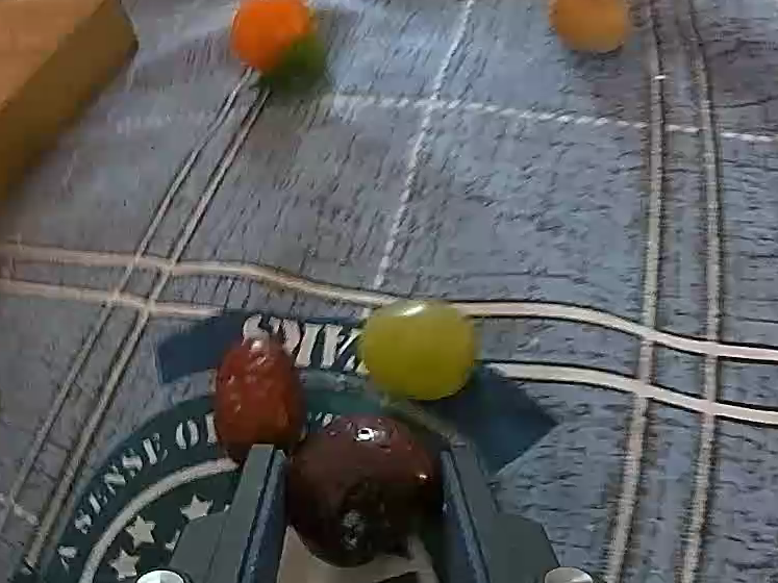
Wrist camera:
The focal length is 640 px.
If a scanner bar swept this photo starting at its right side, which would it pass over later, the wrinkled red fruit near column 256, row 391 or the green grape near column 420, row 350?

The wrinkled red fruit

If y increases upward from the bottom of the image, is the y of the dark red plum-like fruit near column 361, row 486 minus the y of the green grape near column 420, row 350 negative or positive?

Negative

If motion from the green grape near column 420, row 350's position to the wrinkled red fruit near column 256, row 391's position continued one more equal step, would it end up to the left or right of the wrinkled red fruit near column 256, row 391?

Left

